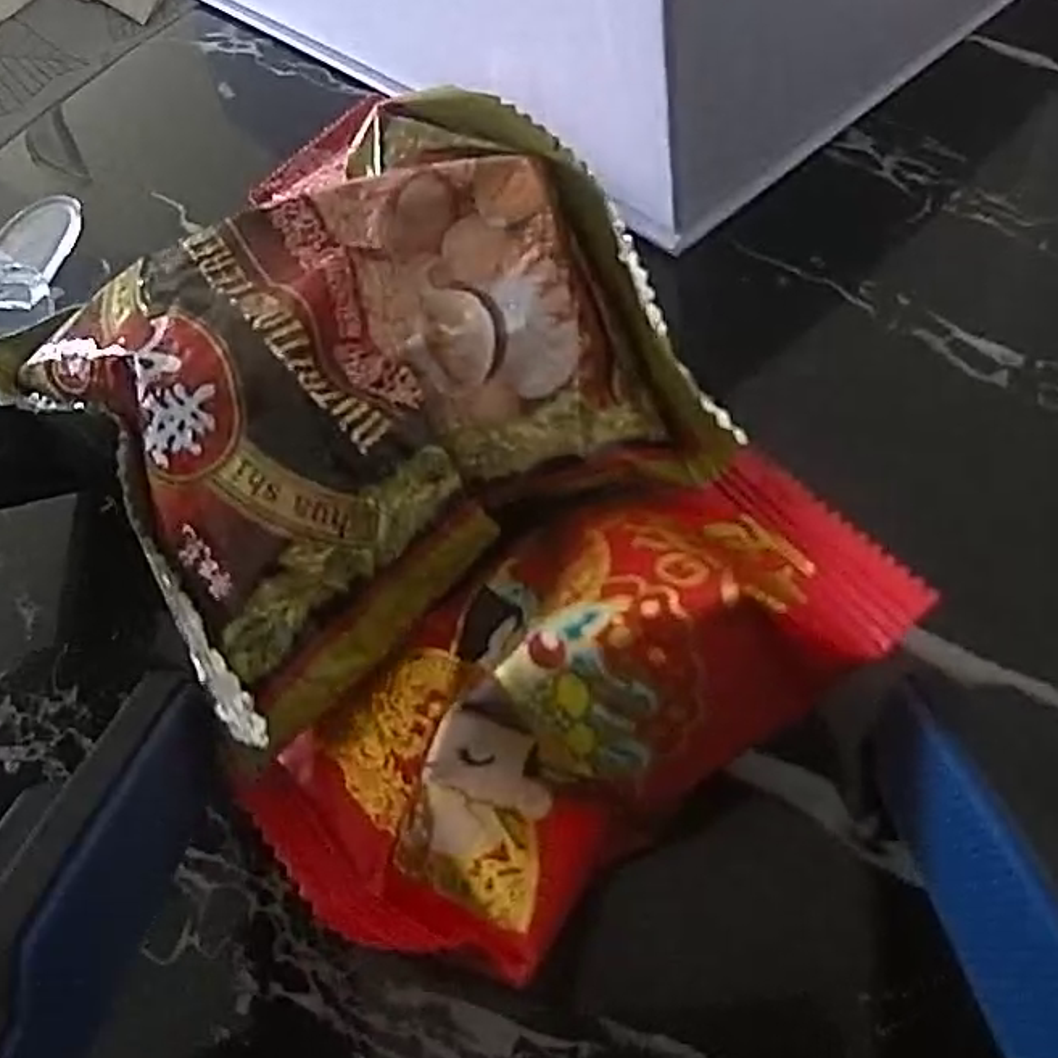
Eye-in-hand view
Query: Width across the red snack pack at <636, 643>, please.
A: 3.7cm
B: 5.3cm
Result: A
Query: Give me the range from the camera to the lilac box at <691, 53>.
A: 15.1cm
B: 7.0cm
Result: A
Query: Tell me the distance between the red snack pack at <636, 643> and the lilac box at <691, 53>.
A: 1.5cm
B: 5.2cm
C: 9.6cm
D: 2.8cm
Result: C
